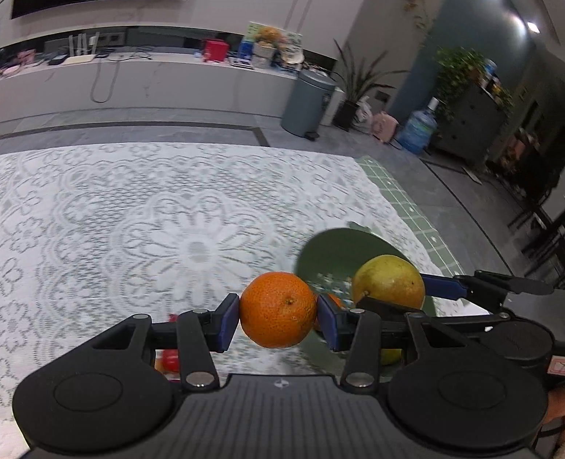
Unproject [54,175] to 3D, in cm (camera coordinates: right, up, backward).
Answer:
(-39.9, 9.7, -34.5)

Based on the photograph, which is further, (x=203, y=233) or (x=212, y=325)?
(x=203, y=233)

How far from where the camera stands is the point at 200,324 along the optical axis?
9.4 cm

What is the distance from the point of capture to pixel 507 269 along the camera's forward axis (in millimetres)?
1546

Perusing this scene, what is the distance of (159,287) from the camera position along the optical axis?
0.296m

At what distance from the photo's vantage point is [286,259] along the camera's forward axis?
0.391 meters

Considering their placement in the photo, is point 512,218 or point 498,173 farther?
point 498,173

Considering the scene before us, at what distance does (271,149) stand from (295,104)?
1152mm

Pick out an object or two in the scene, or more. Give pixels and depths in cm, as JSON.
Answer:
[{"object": "round orange tangerine", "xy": [279, 314], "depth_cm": 13.5}]

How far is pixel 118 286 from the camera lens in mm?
277

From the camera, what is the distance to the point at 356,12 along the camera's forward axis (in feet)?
4.908

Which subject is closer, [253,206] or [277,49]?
[253,206]

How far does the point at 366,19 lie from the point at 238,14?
969mm

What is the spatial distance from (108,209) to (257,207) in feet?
0.783

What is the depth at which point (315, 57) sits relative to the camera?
68.79 inches

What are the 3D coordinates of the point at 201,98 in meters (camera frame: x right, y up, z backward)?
(-0.495, 0.806, -1.489)

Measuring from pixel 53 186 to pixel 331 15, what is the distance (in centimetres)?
200.7

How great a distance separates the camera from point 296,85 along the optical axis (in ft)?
4.997
